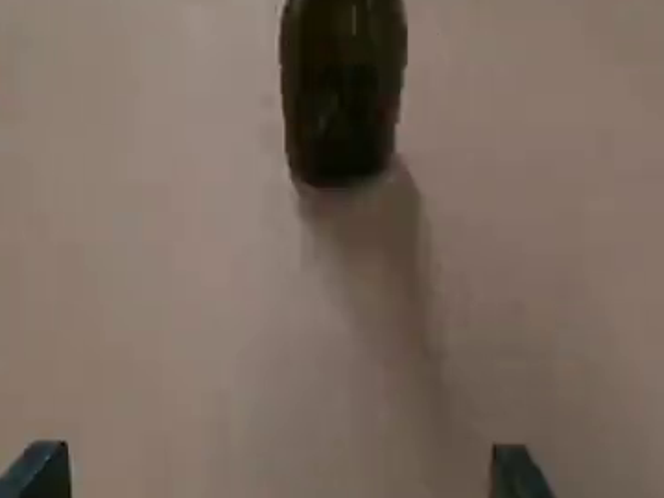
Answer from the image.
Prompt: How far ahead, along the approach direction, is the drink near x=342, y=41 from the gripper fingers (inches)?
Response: 12.1 inches

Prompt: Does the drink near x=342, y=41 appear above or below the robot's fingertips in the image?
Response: above

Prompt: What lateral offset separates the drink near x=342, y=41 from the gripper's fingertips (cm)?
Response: 1.5 centimetres right

